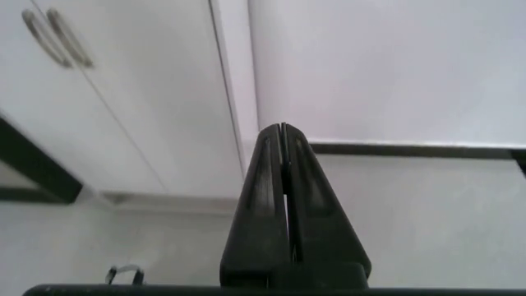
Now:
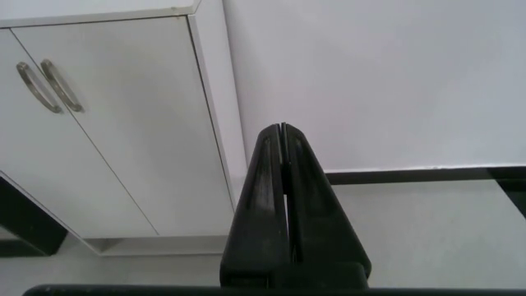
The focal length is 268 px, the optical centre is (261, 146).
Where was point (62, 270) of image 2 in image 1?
[79, 218]
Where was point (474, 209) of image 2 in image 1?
[488, 190]
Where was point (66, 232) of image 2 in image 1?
[83, 184]
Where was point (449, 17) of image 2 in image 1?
out of view
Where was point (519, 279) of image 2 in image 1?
[523, 260]
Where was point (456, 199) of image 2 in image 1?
[471, 178]
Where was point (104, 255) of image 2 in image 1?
[118, 208]
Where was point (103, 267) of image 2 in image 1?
[117, 218]
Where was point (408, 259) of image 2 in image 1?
[413, 233]
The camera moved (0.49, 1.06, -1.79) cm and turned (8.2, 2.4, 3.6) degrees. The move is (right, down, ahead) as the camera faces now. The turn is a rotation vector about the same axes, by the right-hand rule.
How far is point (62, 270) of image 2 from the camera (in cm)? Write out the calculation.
Match in image 1: (79, 218)
Lens distortion: small
With the camera's turn undone = (79, 218) rotated by (-8.2, -2.4, -3.6) degrees = (58, 277)
Parallax in y = 277 - 270 = 7 px, too small to triangulate
Estimated depth ≈ 87.4 cm
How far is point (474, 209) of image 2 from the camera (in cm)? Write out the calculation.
Match in image 1: (488, 190)
Lens distortion: small
With the camera's turn undone = (488, 190) rotated by (-8.2, -2.4, -3.6) degrees = (479, 214)
Parallax in x = 479 - 474 = 5 px, too small to triangulate
Estimated depth ≈ 92.7 cm
